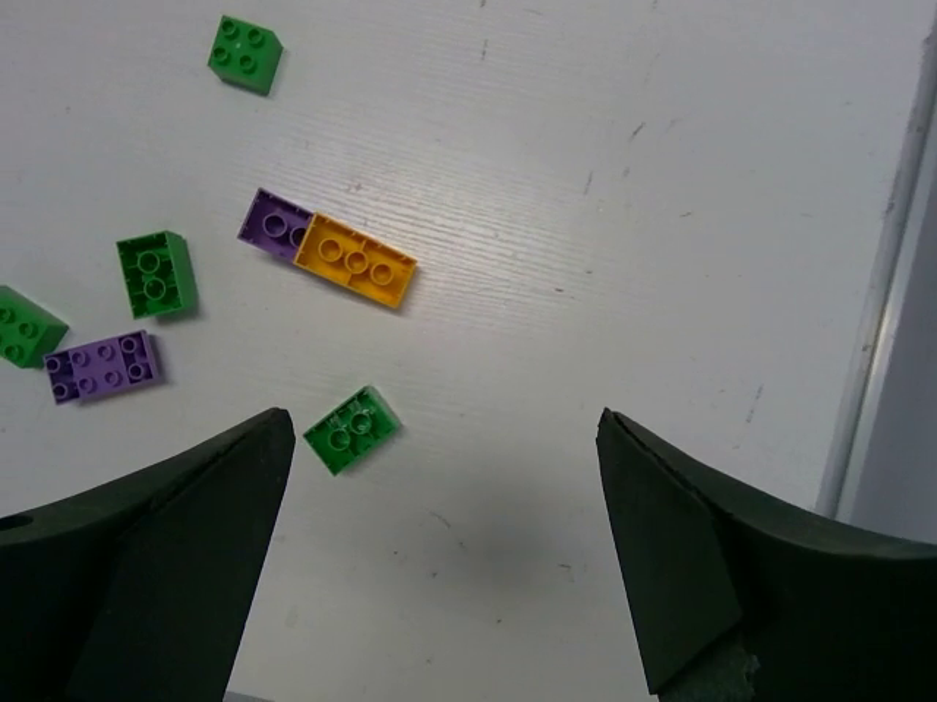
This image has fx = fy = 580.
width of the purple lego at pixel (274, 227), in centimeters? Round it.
Probably around 3 centimeters.
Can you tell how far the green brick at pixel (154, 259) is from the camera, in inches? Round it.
14 inches or so.
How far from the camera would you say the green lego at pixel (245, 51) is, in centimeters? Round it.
About 34 centimeters.
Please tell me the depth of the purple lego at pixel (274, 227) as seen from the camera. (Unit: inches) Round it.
Somewhere near 13 inches.
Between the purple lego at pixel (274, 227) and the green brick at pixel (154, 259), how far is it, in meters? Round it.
I get 0.08 meters.
